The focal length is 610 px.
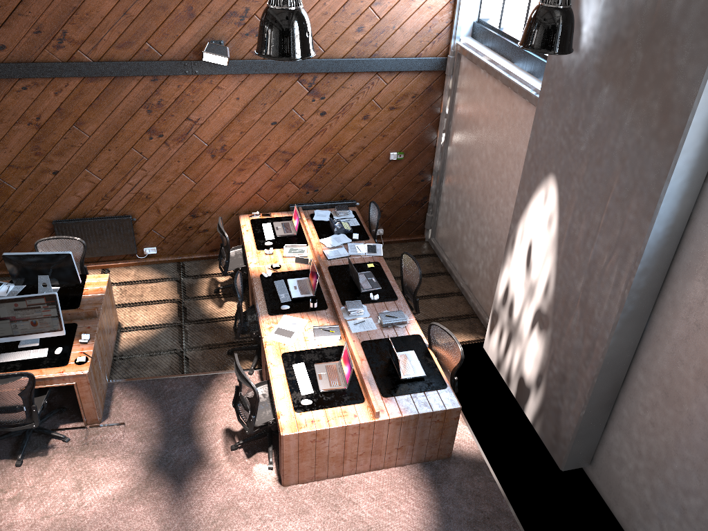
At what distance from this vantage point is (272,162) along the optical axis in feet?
28.1

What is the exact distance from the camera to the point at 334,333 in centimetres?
661

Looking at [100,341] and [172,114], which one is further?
[172,114]

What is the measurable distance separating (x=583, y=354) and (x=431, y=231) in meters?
4.45

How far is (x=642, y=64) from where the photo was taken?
4.47 metres

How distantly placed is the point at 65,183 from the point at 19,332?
2.59 metres

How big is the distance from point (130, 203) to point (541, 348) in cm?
568

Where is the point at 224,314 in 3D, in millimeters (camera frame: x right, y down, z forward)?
(-1701, 649, 8047)

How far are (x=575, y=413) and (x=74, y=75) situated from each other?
671cm

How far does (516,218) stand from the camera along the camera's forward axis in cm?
647

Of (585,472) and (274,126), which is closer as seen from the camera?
(585,472)

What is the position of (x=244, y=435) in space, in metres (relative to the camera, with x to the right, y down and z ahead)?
(-1.14, 1.77, 6.37)

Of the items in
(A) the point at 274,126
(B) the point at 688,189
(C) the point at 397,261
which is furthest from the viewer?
(C) the point at 397,261

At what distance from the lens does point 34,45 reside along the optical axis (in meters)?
7.07

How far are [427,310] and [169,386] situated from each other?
3.49m

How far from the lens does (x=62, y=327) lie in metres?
6.26

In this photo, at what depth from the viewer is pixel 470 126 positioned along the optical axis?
8115 mm

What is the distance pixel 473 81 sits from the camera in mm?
7899

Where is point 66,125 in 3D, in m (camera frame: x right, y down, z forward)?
(-3.58, -1.74, 7.64)

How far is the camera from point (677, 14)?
411 centimetres

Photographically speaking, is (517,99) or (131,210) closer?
(517,99)

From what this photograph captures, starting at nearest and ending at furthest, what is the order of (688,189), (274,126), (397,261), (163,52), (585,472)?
(688,189), (585,472), (163,52), (274,126), (397,261)

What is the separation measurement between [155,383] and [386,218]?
4.33m
